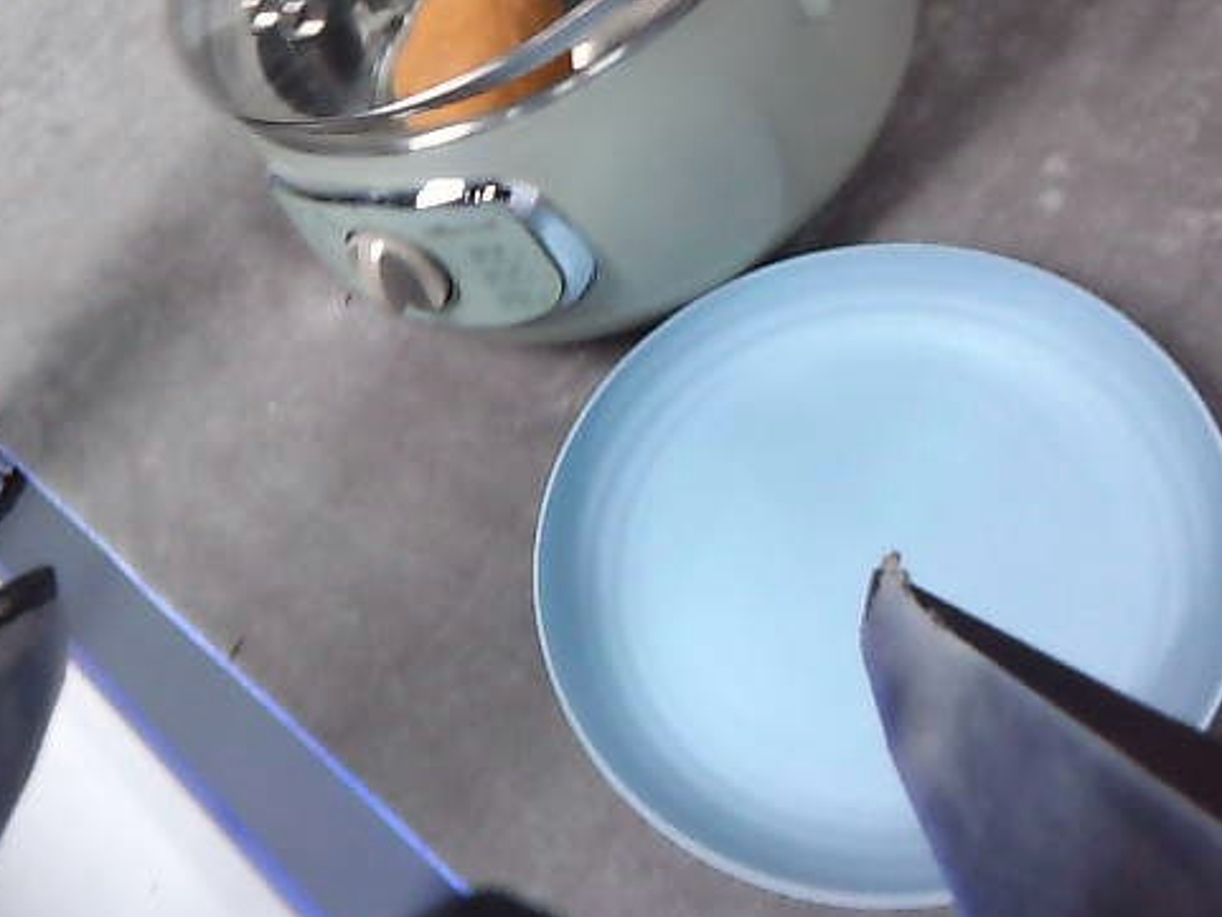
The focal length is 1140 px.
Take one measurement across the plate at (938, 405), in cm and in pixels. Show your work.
Real span ≈ 19.9 cm
Edge pixels: (595, 757), (1170, 361)
Span in the image = √((1170 - 595)² + (757 - 361)²) = 698 px
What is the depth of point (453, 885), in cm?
36.8
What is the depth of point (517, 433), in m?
0.439
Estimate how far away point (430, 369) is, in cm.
47.4
